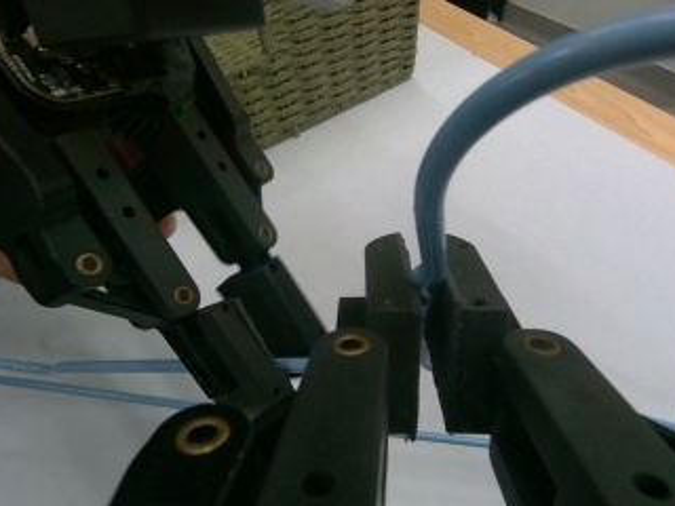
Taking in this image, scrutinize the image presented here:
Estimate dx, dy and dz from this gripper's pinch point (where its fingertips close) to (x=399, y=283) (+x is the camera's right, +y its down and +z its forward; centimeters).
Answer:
(-0.6, -0.1, -2.9)

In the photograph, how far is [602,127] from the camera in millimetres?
377

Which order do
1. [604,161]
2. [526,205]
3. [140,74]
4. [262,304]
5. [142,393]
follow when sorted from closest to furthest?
[140,74]
[262,304]
[142,393]
[526,205]
[604,161]

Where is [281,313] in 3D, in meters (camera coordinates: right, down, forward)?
(-0.019, 0.021, 0.158)

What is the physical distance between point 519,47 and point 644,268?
304mm

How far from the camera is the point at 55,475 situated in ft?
0.770

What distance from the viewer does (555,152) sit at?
362 mm

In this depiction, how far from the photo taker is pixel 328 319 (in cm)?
28.0

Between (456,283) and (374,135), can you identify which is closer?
(456,283)

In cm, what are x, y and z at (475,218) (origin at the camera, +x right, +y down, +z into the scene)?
(10.0, -2.5, 32.3)

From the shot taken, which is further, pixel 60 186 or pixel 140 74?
pixel 140 74

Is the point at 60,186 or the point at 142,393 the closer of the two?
the point at 60,186

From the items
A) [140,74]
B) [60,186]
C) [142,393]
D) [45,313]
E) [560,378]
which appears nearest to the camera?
[560,378]

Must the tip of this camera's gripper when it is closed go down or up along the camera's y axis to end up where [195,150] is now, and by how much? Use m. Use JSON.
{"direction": "up", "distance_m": 0.038}

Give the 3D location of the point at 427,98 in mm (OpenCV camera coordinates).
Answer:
(81, -140, 409)

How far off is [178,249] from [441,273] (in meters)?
0.265

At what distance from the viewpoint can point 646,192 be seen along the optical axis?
1.091ft

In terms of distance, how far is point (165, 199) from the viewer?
16.2cm

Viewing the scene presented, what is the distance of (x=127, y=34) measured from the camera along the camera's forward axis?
10.3cm

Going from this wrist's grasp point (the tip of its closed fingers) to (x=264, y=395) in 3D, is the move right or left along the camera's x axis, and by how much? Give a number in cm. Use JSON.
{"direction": "left", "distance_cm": 3.8}

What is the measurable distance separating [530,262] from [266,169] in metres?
0.205

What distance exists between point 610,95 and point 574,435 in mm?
490

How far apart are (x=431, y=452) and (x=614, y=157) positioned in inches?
11.11

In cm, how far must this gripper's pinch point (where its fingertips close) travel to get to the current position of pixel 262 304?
6.6

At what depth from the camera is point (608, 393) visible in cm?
5.6

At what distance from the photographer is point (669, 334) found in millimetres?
263

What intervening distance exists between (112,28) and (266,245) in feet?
0.256
